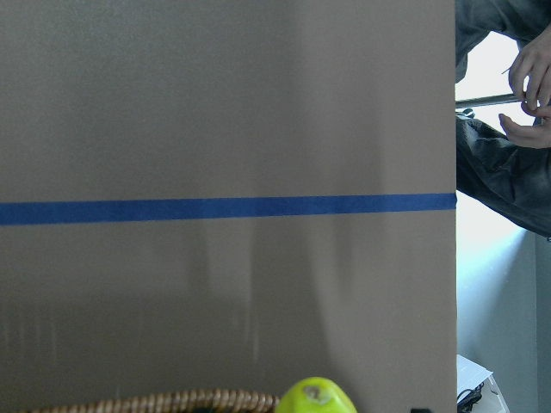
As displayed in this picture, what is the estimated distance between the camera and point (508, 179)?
0.847 meters

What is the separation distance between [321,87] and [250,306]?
0.409 ft

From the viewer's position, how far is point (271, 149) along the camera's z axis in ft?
0.690

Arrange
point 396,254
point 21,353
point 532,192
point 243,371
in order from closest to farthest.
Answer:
point 21,353 < point 243,371 < point 396,254 < point 532,192

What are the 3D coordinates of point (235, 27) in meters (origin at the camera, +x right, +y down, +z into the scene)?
(-0.021, -0.091, 0.203)

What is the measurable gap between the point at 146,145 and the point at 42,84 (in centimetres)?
5.2

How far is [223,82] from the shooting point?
202 mm

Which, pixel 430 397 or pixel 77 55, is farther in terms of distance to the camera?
pixel 430 397

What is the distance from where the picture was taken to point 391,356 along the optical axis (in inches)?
9.27

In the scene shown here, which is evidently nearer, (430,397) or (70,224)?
(70,224)

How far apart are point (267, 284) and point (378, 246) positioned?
0.069m

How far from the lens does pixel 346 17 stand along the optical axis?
0.221 m

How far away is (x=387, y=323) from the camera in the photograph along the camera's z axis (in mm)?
234

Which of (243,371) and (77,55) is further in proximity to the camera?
(243,371)

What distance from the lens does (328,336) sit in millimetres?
223

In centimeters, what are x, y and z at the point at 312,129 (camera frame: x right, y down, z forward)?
(2.0, -4.1, 21.7)

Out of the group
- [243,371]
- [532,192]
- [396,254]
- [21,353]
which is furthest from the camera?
[532,192]

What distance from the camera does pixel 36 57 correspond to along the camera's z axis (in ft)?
0.582

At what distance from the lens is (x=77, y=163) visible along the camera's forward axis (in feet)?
0.602

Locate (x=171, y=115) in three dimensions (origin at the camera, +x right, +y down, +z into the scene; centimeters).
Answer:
(-5.1, -4.4, 19.5)

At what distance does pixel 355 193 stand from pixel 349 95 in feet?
0.180

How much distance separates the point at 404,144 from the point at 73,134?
176 millimetres

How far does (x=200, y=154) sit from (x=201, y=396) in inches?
4.34
